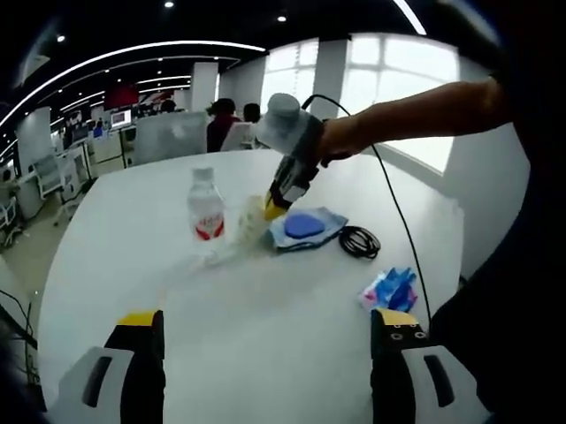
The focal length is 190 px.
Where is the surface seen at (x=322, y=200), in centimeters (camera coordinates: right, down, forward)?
(14.5, -7.3, 59.1)

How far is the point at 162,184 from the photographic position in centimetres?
58.6

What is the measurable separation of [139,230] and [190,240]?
157 millimetres

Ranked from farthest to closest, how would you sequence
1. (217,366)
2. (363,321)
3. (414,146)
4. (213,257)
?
(414,146), (213,257), (363,321), (217,366)

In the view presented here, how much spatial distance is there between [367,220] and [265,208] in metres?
0.34

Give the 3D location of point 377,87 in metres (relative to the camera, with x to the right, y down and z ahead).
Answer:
(1.493, -2.018, 1.956)

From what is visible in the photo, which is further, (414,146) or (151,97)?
(151,97)

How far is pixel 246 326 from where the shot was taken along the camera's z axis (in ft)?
0.78

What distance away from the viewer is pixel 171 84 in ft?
13.46

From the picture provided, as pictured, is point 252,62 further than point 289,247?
Yes

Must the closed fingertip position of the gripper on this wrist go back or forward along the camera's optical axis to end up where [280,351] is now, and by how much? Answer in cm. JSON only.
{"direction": "forward", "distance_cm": 8.7}

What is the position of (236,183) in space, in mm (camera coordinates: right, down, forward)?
(-140, -136, 626)

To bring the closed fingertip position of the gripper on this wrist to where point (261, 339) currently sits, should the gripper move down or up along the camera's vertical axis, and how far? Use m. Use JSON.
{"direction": "down", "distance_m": 0.111}

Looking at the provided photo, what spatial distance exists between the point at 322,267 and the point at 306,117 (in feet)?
0.88

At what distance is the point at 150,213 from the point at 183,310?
32.7 centimetres

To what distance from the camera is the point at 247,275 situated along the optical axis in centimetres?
31.8

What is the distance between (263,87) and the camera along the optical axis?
160.96 inches

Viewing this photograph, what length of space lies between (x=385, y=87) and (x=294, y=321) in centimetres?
306.9

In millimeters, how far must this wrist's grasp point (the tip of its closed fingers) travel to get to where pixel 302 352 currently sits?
158

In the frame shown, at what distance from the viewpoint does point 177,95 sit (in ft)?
14.67

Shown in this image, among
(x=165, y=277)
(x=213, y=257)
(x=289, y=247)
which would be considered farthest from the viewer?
(x=289, y=247)

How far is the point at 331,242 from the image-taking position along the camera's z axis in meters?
0.42

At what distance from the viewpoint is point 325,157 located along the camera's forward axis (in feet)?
0.88

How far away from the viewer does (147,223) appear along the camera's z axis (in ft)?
1.30

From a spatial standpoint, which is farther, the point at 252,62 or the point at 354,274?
the point at 252,62

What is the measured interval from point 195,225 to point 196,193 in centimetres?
5.5

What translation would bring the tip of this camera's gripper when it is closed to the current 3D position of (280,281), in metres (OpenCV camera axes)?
(0.009, 0.051, 0.191)
